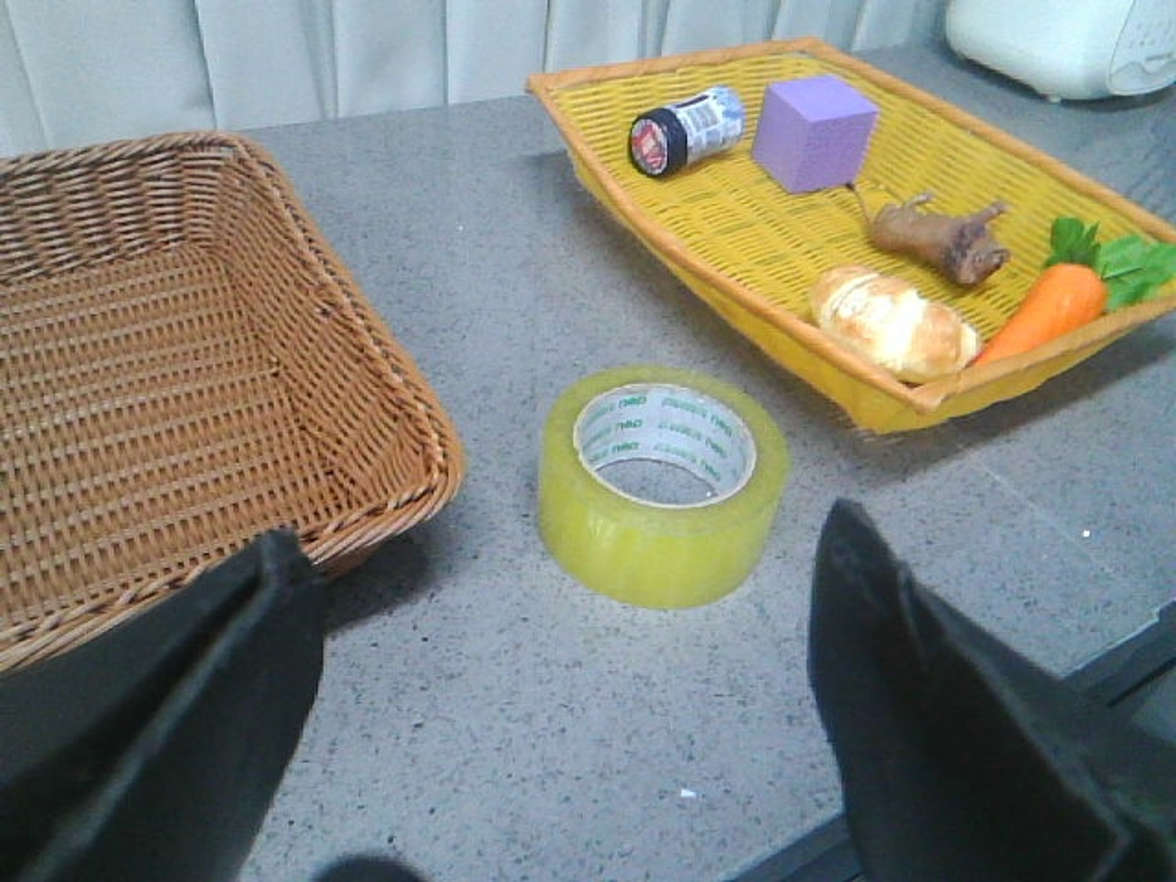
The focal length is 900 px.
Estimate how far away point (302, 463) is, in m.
0.417
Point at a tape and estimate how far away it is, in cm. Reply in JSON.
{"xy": [664, 467], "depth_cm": 46.1}
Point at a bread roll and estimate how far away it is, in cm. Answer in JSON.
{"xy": [875, 313], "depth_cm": 47.7}
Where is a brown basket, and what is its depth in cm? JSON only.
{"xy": [210, 390], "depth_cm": 45.4}
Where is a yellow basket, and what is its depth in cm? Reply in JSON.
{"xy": [748, 243], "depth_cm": 62.5}
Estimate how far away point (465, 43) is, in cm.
75.4
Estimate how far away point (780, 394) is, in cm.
50.9
